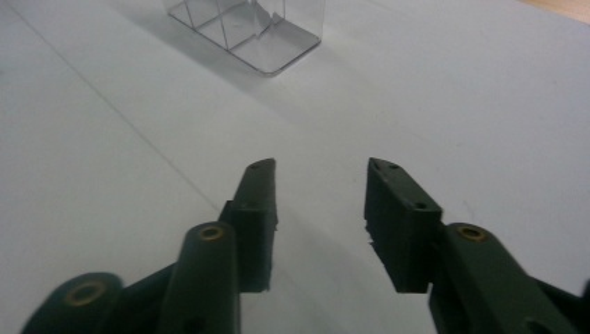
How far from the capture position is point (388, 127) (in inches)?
7.20

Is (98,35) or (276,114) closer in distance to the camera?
(276,114)

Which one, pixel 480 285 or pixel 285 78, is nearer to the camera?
pixel 480 285

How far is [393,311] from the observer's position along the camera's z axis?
0.417ft

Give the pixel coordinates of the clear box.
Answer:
[244,28]

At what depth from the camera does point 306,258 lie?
14.0 cm

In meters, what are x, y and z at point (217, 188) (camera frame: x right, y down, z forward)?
(-0.041, 0.012, 0.160)

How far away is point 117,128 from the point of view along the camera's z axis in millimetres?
184

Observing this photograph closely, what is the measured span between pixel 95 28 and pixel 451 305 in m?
0.306

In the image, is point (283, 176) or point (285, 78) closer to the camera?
point (283, 176)

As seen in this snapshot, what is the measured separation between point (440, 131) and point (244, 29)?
0.144 m

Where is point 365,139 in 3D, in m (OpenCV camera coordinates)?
(0.041, -0.016, 0.178)

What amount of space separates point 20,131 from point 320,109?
0.186 meters

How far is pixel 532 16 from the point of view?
247 millimetres

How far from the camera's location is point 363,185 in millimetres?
160

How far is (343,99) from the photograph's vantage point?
0.196 meters

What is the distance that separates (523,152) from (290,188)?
5.34 inches

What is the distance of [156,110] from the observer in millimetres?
192
